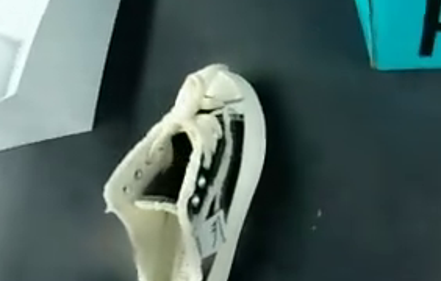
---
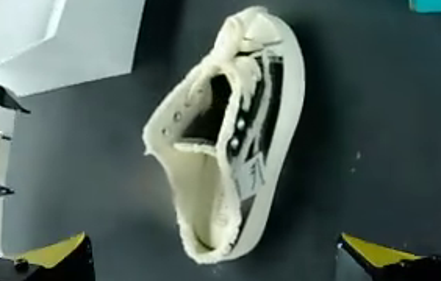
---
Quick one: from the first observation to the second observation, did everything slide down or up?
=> up
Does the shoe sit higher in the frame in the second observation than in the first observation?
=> yes
